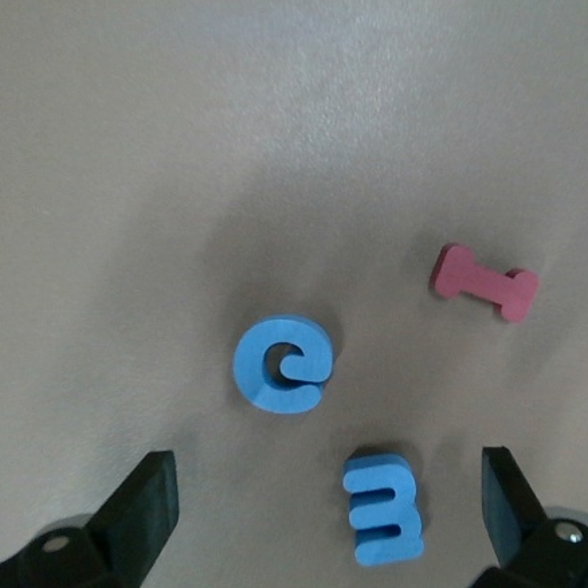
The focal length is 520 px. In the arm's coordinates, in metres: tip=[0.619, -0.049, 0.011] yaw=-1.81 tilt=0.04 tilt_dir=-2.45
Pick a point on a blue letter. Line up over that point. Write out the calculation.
Blue letter: at (305, 369)
Going straight down, the gripper lands at: (330, 434)
Gap right in the picture ~ -0.007 m
Gap up in the picture ~ 0.026 m
Picture right, in the arm's axes = (cos(yaw), sin(yaw)) = (cos(-1.81), sin(-1.81)) = (-0.237, -0.972)
Picture up, in the arm's axes = (-sin(yaw), cos(yaw)) = (0.972, -0.237)
Move = gap right * picture right + gap up * picture up = -0.007 * (-0.237, -0.972) + 0.026 * (0.972, -0.237) = (0.027, 0.001) m
Target = tip + move = (0.619, -0.049) + (0.027, 0.001) = (0.646, -0.048) m
Length of the move = sqrt(0.027**2 + 0.001**2) = 0.027 m
Lined up to begin with (within 0.02 m)? 0.027 >= 0.02, so no
